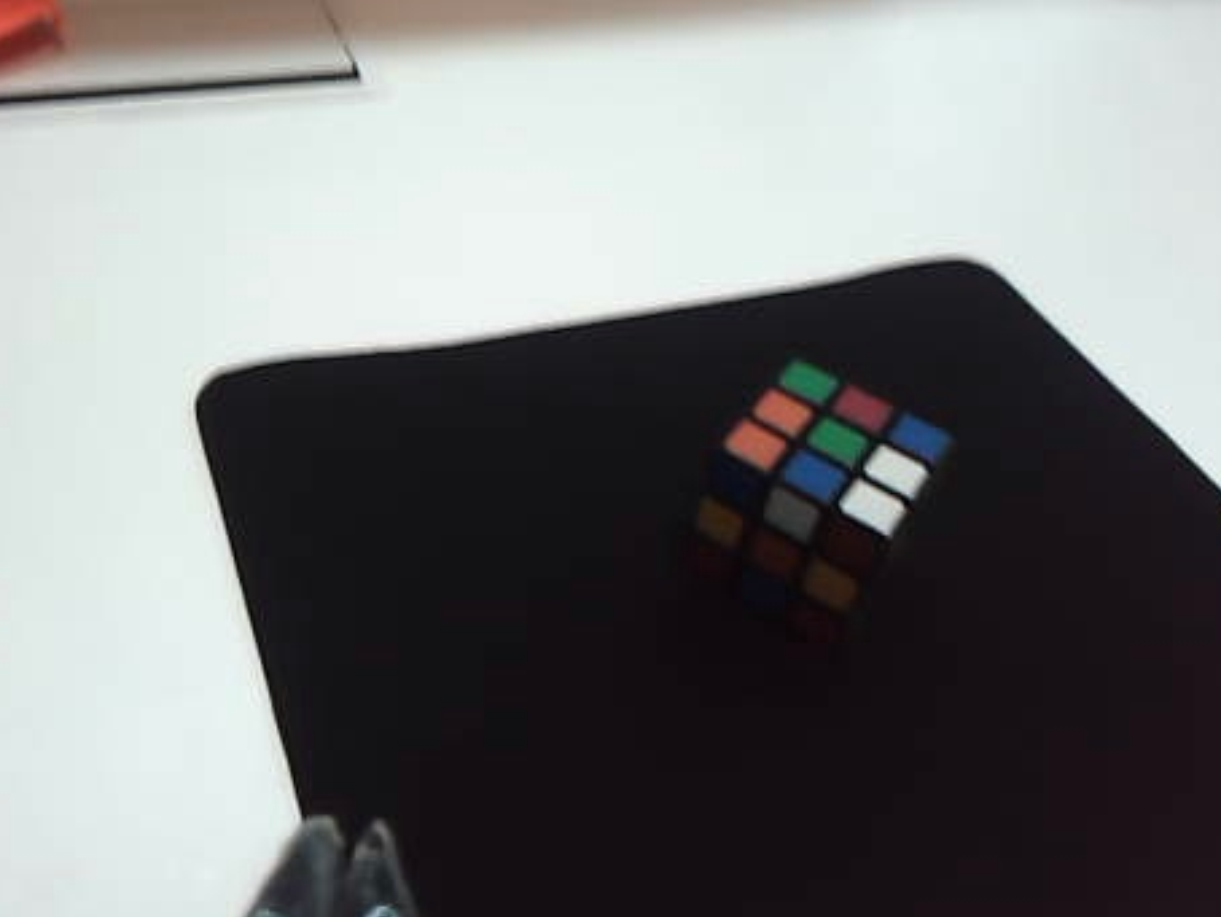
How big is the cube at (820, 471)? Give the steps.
Real span ≈ 7.9 cm
Endpoints: (748, 604), (865, 389)
Span in pixels = sqrt((865 - 748)^2 + (604 - 389)^2) = 245 px
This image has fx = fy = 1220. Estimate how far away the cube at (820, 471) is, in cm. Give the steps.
Distance from the camera = focal length * real span / span in pixels = 1220 * 7.9 / 245 = 39.3 cm
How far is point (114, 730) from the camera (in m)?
0.352
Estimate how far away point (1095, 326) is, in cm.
53.6
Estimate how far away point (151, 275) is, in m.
0.502
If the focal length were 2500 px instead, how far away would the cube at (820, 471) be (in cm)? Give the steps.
Distance from the camera = focal length * real span / span in pixels = 2500 * 7.9 / 245 = 80.6 cm
